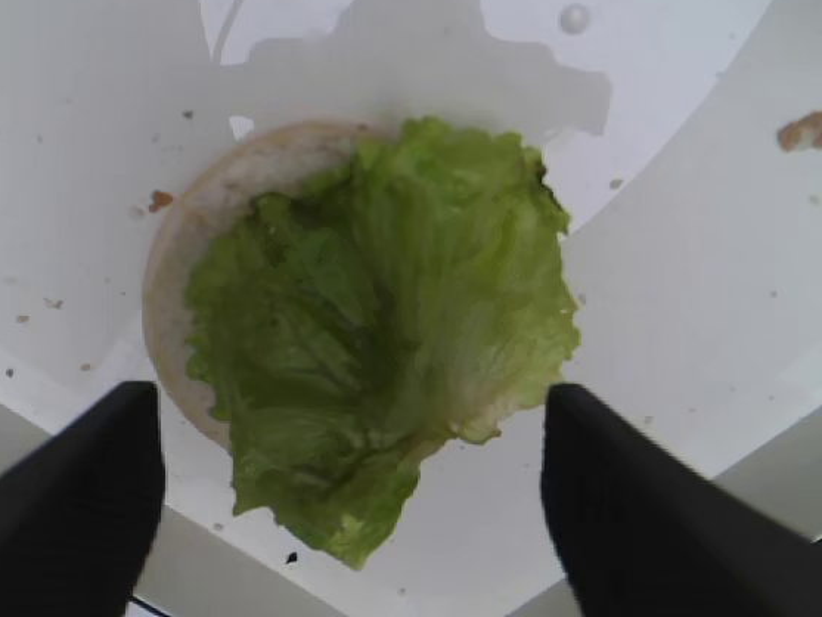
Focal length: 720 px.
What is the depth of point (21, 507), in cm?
8.0
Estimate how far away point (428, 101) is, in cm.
15.7
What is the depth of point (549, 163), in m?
0.161
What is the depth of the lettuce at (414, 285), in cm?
15.1
